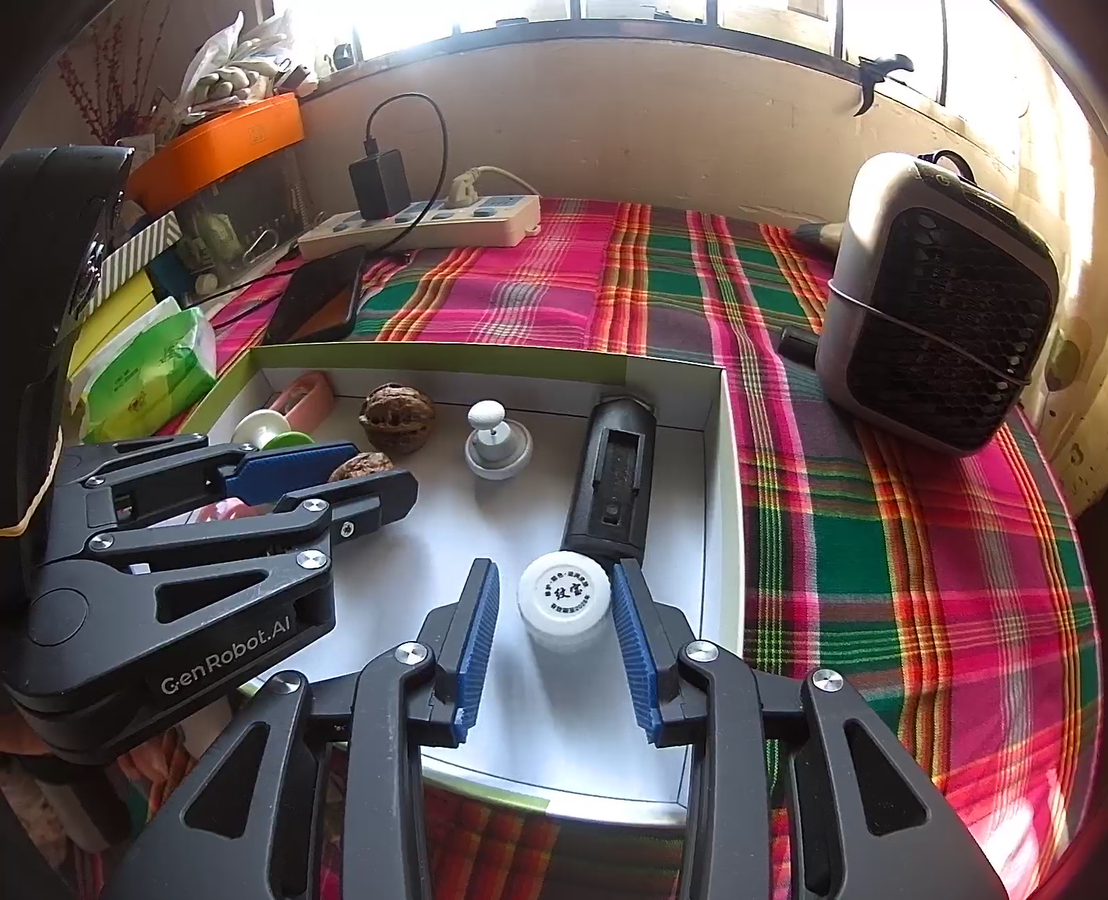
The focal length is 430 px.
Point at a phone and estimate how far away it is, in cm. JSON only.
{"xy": [323, 295], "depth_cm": 27.3}
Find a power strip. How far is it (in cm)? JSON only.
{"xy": [423, 226], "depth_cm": 31.4}
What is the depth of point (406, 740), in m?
0.06
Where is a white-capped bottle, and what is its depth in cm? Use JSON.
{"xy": [565, 601], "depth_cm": 11.4}
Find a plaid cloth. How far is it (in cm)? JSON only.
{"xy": [866, 520], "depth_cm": 14.1}
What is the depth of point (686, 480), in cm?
15.8
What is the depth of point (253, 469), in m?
0.12
